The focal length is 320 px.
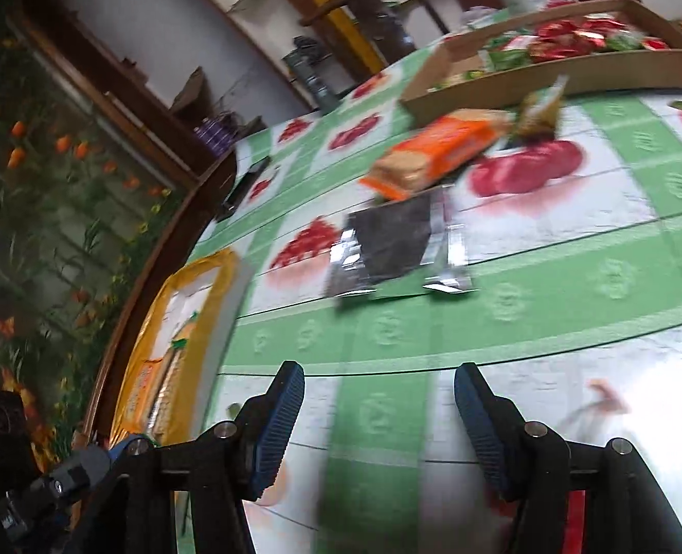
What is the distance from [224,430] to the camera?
0.246ft

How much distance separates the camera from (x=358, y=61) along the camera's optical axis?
122.6cm

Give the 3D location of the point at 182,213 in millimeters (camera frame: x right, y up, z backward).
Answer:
(-725, 290, -1290)

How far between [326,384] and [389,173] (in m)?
0.147

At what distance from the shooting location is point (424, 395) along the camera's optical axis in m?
0.140

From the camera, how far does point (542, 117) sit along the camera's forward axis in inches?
6.36

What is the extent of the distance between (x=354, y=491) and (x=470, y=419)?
0.266ft

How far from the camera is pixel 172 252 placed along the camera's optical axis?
3.961 ft

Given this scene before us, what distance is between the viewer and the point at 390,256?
0.177 metres

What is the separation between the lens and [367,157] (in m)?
0.324

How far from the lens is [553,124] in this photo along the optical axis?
0.162 metres

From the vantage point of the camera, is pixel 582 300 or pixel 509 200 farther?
pixel 509 200

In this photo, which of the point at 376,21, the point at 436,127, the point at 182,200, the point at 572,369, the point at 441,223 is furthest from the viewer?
the point at 182,200

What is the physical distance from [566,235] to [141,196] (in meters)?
1.546

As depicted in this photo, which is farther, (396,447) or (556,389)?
(396,447)

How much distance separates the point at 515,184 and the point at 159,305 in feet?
1.452

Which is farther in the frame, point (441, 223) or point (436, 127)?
point (436, 127)

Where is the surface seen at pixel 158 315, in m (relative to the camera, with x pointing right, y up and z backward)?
(-0.259, -0.051, -0.392)

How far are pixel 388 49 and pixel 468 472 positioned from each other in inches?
46.56

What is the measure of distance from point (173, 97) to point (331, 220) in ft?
6.528

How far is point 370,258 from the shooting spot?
0.186 m

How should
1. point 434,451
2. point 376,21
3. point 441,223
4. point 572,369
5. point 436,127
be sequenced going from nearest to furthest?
point 572,369 → point 434,451 → point 441,223 → point 436,127 → point 376,21

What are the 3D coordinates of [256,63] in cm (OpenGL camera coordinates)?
(-49.1, 115.8, -139.9)
